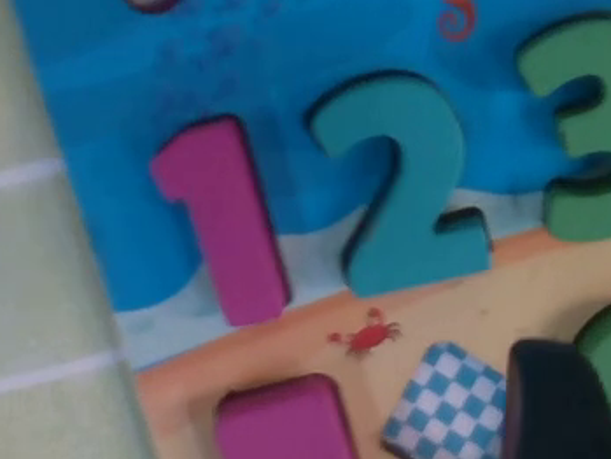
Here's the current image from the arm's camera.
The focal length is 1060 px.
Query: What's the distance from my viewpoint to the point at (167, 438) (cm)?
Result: roughly 21.1 cm
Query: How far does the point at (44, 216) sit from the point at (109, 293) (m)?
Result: roughly 0.020 m
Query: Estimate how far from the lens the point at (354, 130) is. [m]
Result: roughly 0.185 m
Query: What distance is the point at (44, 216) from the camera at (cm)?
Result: roughly 20.8 cm
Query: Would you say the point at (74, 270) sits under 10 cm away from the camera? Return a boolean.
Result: false
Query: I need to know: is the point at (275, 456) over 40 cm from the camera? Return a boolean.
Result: false
